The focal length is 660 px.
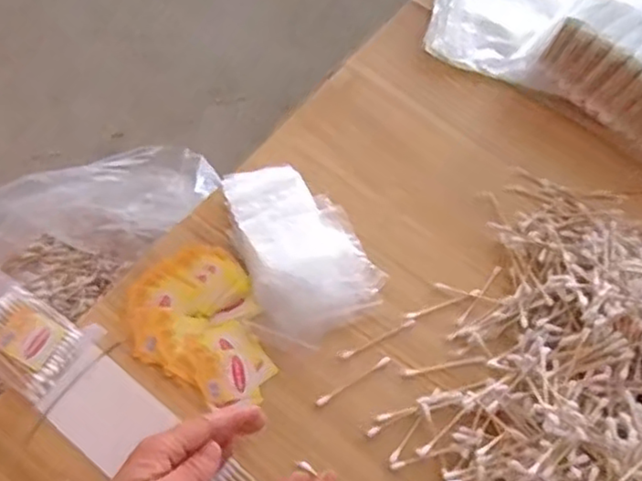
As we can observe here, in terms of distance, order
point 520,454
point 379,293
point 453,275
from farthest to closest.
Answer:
point 453,275, point 379,293, point 520,454

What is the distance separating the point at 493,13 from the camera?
70.9cm

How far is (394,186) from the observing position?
25.18 inches

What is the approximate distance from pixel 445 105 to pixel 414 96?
0.107ft

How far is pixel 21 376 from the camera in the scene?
0.46 meters

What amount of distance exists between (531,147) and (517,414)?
0.911 feet

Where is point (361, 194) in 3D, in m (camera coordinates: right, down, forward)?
(0.036, -0.043, 0.633)

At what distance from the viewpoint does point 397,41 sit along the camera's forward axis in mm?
671

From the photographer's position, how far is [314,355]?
0.51m

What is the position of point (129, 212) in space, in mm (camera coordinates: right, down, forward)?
(-264, -39, 891)

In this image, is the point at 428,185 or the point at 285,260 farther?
the point at 428,185

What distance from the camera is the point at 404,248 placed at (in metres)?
0.63

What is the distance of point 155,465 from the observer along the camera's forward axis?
1.297 ft

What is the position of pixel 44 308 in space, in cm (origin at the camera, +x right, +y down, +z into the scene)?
(-21.2, 5.2, 48.7)

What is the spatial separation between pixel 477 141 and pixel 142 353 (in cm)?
37.8

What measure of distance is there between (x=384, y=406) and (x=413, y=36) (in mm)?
374

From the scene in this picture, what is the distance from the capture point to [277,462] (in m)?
0.47

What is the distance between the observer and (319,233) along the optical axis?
54.6 cm

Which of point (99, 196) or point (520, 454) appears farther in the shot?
point (99, 196)

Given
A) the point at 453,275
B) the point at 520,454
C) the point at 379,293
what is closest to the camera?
the point at 520,454

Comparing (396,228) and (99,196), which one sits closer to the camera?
(396,228)

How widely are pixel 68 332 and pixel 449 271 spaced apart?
1.110 feet

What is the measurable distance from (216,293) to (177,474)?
152mm
